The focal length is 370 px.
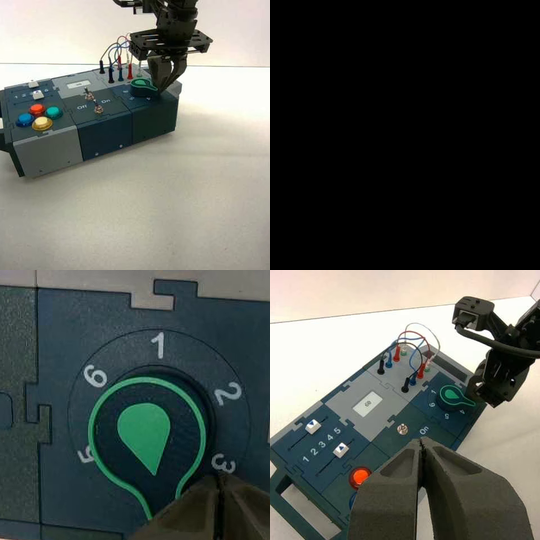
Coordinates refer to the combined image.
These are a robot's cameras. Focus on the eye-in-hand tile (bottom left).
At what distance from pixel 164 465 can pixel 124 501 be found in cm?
3.8

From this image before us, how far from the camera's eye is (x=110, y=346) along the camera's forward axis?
0.486 ft

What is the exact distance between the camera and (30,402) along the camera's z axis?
16.0 cm

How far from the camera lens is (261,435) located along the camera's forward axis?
139 mm

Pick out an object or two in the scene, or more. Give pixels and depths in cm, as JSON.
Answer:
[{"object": "green knob", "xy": [145, 430], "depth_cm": 12.8}]

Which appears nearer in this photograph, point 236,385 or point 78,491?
point 236,385

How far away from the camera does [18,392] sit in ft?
0.528

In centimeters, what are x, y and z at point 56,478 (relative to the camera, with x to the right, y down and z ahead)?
(-3.3, 3.2, 16.4)

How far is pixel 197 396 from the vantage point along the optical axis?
13.6cm

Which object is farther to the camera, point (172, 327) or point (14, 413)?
point (14, 413)

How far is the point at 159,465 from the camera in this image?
0.129 meters

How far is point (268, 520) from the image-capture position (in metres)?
0.087

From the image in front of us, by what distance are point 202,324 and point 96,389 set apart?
4.9cm

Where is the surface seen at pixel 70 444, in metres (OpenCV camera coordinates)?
(-0.026, 0.017, 0.159)

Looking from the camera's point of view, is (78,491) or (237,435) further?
(78,491)

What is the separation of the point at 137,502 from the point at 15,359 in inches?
3.03

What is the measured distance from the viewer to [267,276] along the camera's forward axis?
0.129 m

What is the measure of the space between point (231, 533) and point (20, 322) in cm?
11.4
